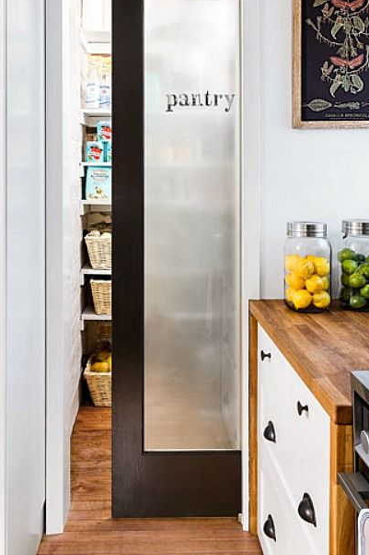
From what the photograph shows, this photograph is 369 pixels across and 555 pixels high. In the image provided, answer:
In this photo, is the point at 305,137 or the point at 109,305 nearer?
the point at 305,137

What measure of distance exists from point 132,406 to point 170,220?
733 mm

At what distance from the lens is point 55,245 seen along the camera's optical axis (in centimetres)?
281

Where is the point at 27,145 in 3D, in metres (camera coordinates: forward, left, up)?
(2.45, 0.51, 0.43)

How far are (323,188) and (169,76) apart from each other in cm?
72

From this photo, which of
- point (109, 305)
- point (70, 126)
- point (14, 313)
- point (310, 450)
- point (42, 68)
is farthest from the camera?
point (109, 305)

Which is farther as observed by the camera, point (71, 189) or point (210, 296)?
point (71, 189)

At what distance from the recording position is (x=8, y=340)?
219cm

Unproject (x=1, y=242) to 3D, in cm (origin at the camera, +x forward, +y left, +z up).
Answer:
(211, 51, 10)

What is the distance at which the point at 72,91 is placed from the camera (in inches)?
147

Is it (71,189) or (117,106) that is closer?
(117,106)

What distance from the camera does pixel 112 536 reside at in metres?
2.85

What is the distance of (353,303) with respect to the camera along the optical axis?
8.33ft

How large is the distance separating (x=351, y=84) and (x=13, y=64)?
1.26 meters

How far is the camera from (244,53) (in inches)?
109

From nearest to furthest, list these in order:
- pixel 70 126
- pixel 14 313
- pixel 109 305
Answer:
pixel 14 313 → pixel 70 126 → pixel 109 305

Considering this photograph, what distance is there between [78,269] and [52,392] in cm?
151

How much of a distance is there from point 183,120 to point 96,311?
188cm

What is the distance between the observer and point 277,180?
2.84m

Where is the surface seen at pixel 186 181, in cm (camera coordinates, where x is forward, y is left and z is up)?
(288, -1, 37)

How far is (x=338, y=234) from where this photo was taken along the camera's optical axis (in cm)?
285

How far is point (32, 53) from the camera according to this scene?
253 centimetres

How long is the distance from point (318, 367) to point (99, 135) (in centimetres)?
302
